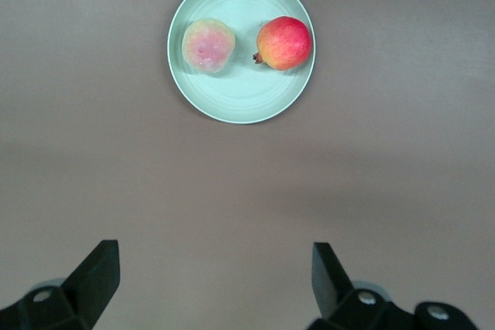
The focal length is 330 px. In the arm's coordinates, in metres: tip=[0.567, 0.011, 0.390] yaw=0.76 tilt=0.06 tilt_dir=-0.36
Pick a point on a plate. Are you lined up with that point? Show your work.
Plate: at (247, 93)
Going straight down, the gripper lands at: (225, 125)
Error right in the picture ≈ 0.037 m
Error up in the picture ≈ 0.052 m
Picture right, in the arm's axes = (cos(yaw), sin(yaw)) = (cos(0.76), sin(0.76)) = (0.725, 0.689)
Picture up, in the arm's axes = (-sin(yaw), cos(yaw)) = (-0.689, 0.725)
Move = error right × picture right + error up × picture up = 0.037 × (0.725, 0.689) + 0.052 × (-0.689, 0.725) = (-0.009, 0.063) m
New position = tip + move = (0.567, 0.011) + (-0.009, 0.063) = (0.558, 0.074) m
Length of the move = √((-0.009)² + 0.063²) = 0.064 m
Lined up (within 0.02 m)? 0.064 ≥ 0.02, so no
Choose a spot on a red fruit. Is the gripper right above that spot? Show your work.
Red fruit: at (284, 41)
Going straight down, the gripper lands at: (225, 125)
Error right in the picture ≈ 0.086 m
Error up in the picture ≈ 0.128 m
Picture right, in the arm's axes = (cos(yaw), sin(yaw)) = (cos(0.76), sin(0.76)) = (0.725, 0.689)
Picture up, in the arm's axes = (-sin(yaw), cos(yaw)) = (-0.689, 0.725)
Move = error right × picture right + error up × picture up = 0.086 × (0.725, 0.689) + 0.128 × (-0.689, 0.725) = (-0.026, 0.152) m
New position = tip + move = (0.567, 0.011) + (-0.026, 0.152) = (0.541, 0.163) m
Length of the move = √((-0.026)² + 0.152²) = 0.154 m
Lined up (within 0.02 m)? 0.154 ≥ 0.02, so no
